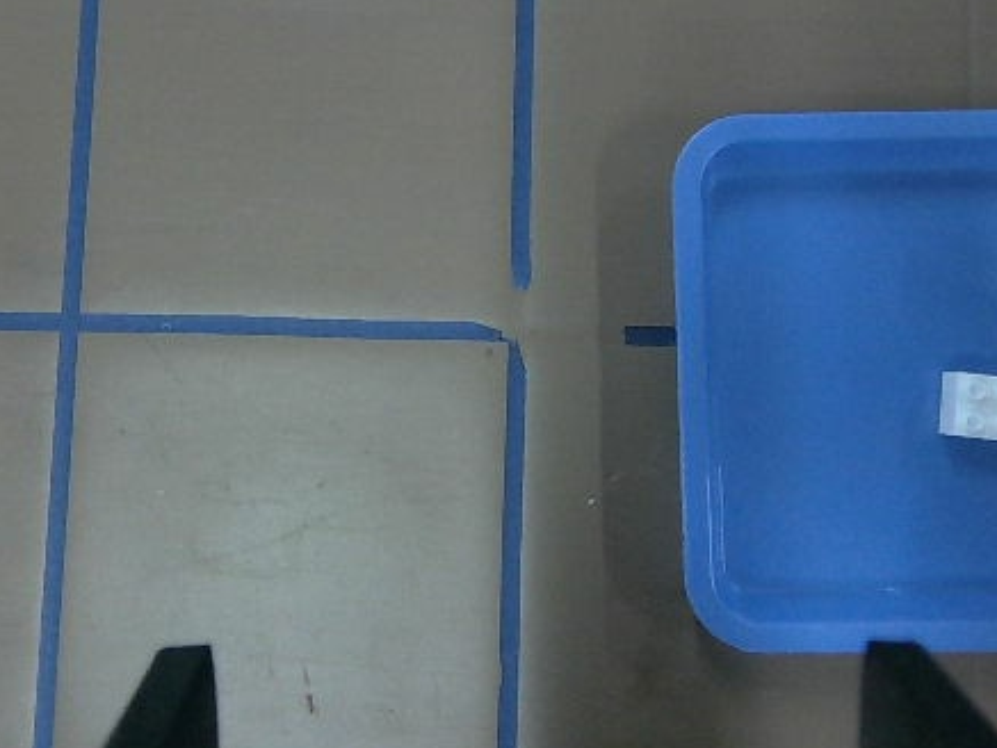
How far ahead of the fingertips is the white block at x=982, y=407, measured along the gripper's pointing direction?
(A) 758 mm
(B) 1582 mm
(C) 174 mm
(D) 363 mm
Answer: (D) 363 mm
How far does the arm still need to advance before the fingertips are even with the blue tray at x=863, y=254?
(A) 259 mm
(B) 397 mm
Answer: (B) 397 mm
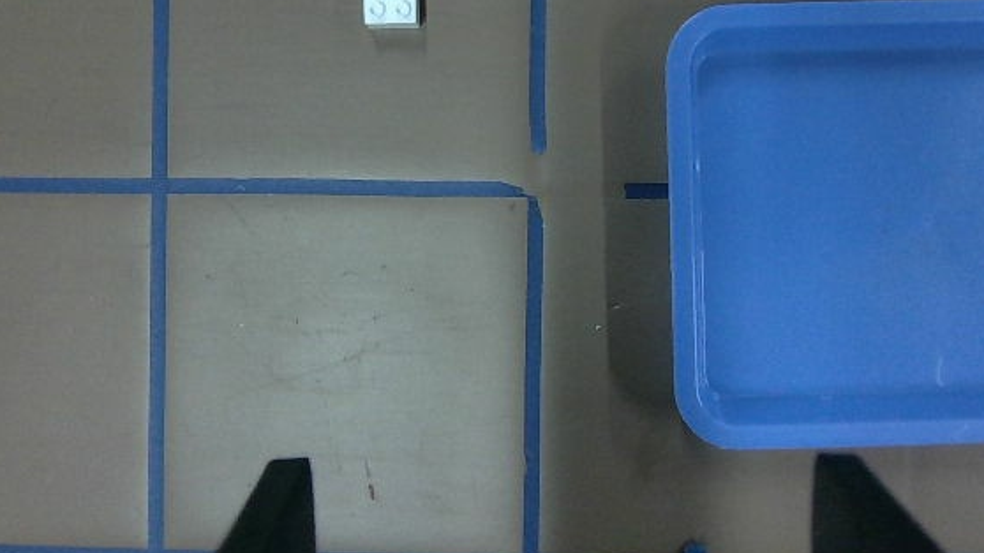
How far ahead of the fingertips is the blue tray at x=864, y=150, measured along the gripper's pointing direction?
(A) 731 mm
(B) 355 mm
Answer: (B) 355 mm
